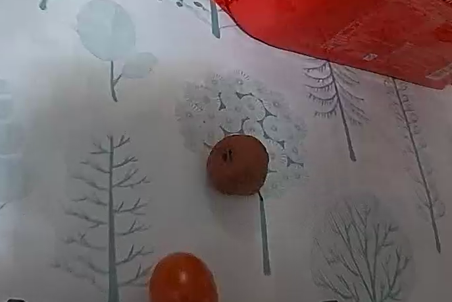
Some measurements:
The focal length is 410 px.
Q1. A person stands opposite the camera, facing it. Is 'reach left from the red tomato seen at (183,294)' the right advice for getting the red package seen at (381,4)?
A1. Yes.

Q2. If the red package seen at (381,4)'s image x-coordinate (increasing rightward) were mistakenly reported using the red tomato seen at (183,294)'s, would the value be too small or too large?
A2. Too small.

